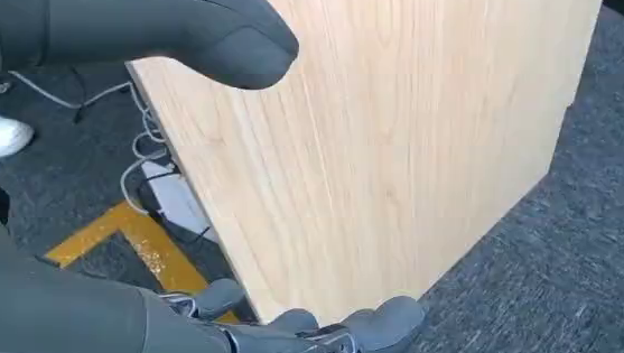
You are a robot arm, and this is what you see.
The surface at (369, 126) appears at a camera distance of 43.7 centimetres.
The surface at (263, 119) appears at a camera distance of 35.0 centimetres.
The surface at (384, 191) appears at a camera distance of 51.1 centimetres.
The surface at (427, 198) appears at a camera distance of 58.7 centimetres.
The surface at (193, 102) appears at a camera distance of 30.4 centimetres.
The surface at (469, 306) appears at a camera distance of 71.0 centimetres.
